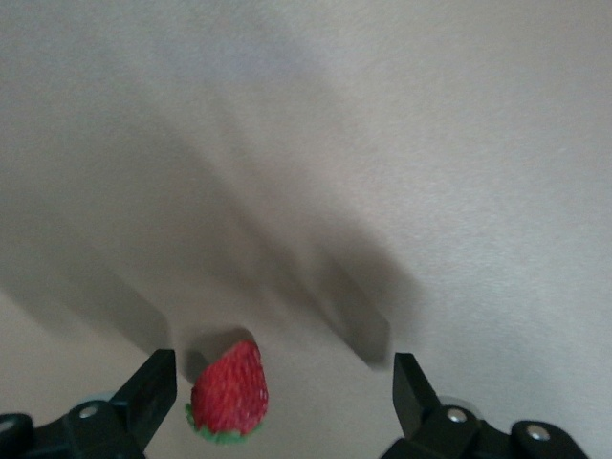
<question>Horizontal alignment with the small red strawberry requires moving which way, left or right? Reply in plain English.</question>
<answer>The lateral correction needed for the small red strawberry is to the left.</answer>
